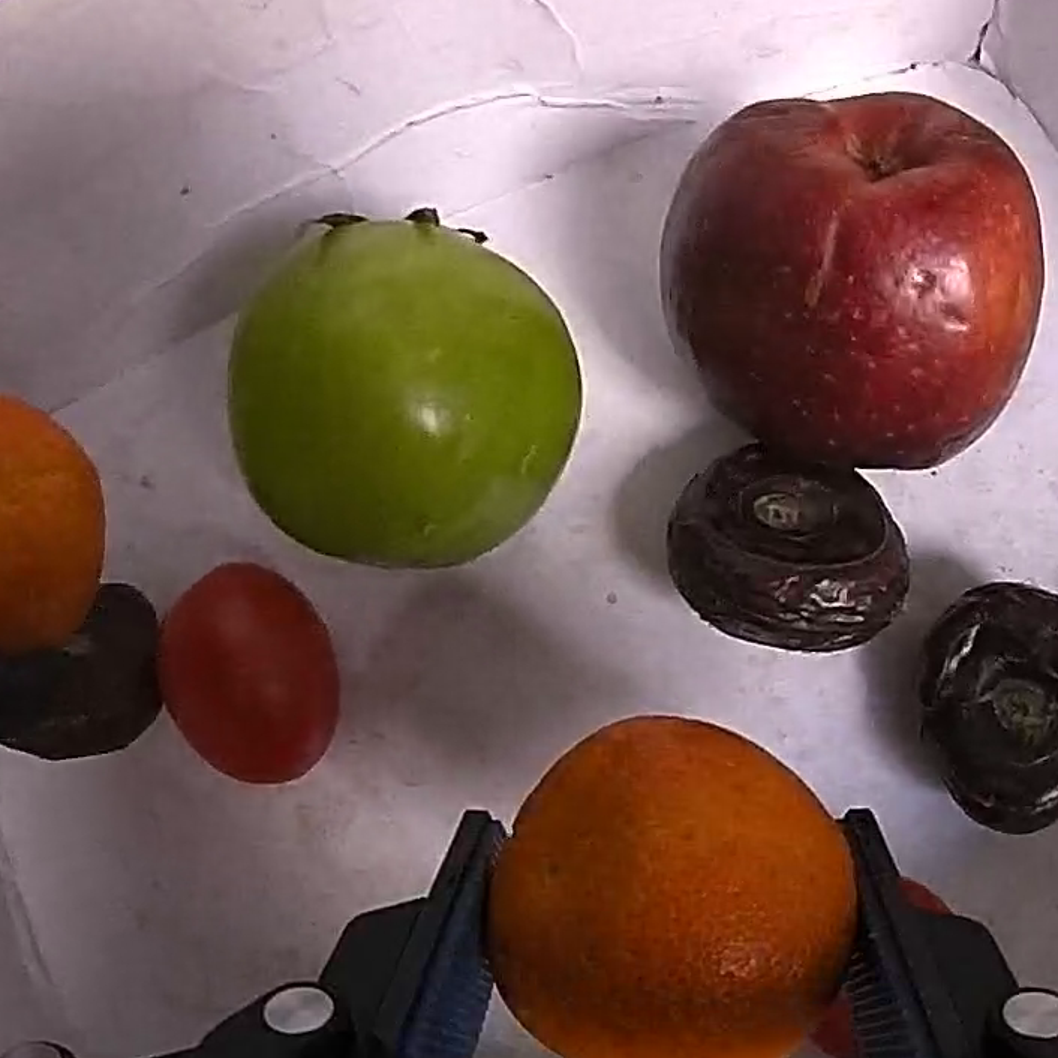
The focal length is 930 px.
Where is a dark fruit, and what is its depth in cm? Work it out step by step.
Position in the image: (780, 553)
Opposite edges: (671, 520), (908, 585)
Size in pixels = sqrt((908 - 671)**2 + (585 - 520)**2) = 246 px
True size ~ 4.1 cm
Distance from the camera = focal length * true size / size in pixels = 930 * 4.1 / 246 = 15.5 cm
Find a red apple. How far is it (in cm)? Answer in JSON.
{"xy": [847, 255], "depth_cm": 12.4}
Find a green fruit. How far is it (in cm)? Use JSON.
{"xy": [405, 390], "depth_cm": 12.6}
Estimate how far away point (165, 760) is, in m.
0.17
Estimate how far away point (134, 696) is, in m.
0.16
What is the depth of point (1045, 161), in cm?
18.9
